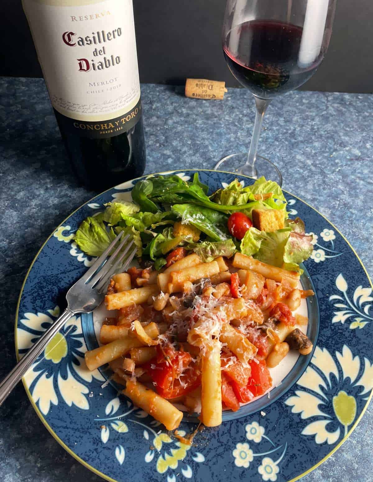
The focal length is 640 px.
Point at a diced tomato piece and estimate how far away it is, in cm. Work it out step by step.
Pixel: (172, 372)
Endpoints: (155, 357), (193, 389)
Size in pixels = √((193 − 155)² + (389 − 357)²) = 50 px
Real size ≈ 3.5 cm
Depth = focal length × real size ÷ size in pixels = 640 × 3.5 ÷ 50 = 44.8 cm
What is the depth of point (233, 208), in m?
0.530
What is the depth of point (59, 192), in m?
0.605
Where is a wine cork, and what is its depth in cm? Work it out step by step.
Pixel: (205, 89)
Endpoints: (185, 87), (227, 91)
Size in pixels = √((227 − 185)² + (91 − 87)²) = 42 px
Real size ≈ 4.6 cm
Depth = focal length × real size ÷ size in pixels = 640 × 4.6 ÷ 42 = 70.1 cm
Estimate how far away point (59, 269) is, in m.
0.508
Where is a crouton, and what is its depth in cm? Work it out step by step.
Pixel: (268, 219)
Endpoints: (252, 219), (284, 220)
Size in pixels = √((284 − 252)² + (220 − 219)²) = 32 px
Real size ≈ 2.6 cm
Depth = focal length × real size ÷ size in pixels = 640 × 2.6 ÷ 32 = 52.0 cm
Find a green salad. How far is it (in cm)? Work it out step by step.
Pixel: (201, 223)
Endpoints: (86, 219), (303, 227)
Size in pixels = √((303 − 86)² + (227 − 219)²) = 217 px
Real size ≈ 18.1 cm
Depth = focal length × real size ÷ size in pixels = 640 × 18.1 ÷ 217 = 53.4 cm
